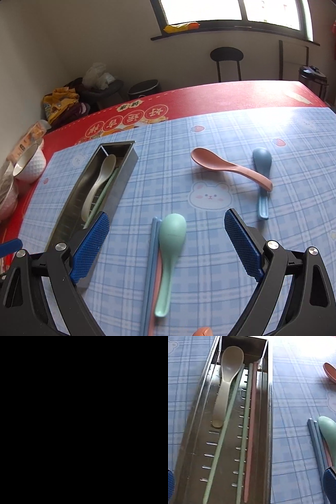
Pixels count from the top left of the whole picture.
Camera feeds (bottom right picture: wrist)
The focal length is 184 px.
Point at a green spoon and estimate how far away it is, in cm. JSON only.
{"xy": [331, 439], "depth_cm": 24.3}
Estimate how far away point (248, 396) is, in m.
0.270
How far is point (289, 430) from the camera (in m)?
0.257
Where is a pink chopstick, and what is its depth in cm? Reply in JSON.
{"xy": [250, 433], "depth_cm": 24.0}
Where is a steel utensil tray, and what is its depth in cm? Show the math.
Pixel: (266, 445)
Endpoints: (186, 421), (272, 433)
Size in pixels = sqrt((272 - 186)**2 + (433 - 421)**2) = 87 px
Physical size ~ 9.6 cm
Depth = focal length * physical size / size in pixels = 184 * 9.6 / 87 = 20.3 cm
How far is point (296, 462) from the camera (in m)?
0.233
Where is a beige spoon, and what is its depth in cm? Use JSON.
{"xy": [226, 379], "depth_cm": 26.7}
